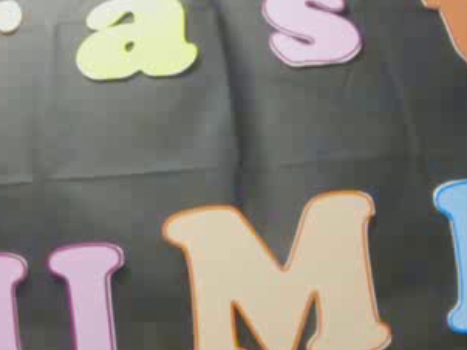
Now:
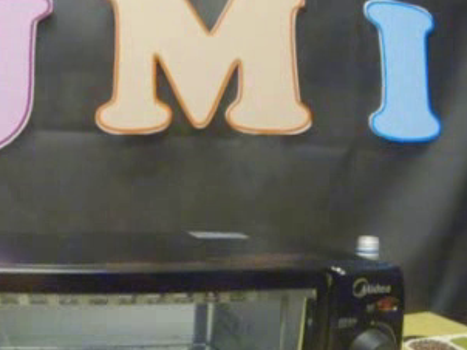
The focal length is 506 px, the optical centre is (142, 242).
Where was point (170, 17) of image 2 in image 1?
[243, 258]
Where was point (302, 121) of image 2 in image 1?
[382, 340]
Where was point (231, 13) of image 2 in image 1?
[302, 241]
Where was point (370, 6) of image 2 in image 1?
[439, 195]
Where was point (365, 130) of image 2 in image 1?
[444, 329]
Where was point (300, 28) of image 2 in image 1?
[372, 240]
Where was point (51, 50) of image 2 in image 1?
[127, 299]
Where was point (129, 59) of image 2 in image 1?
[206, 309]
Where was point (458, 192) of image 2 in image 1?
out of view
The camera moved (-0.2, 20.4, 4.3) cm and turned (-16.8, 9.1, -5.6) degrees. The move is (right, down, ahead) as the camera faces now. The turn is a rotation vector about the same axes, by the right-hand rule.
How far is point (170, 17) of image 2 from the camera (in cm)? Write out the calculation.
In image 1: (243, 258)
Lens distortion: too large to triangulate
Depth ≈ 73.9 cm
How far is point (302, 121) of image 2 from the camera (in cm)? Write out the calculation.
In image 1: (382, 340)
Lens distortion: too large to triangulate
Depth ≈ 79.1 cm
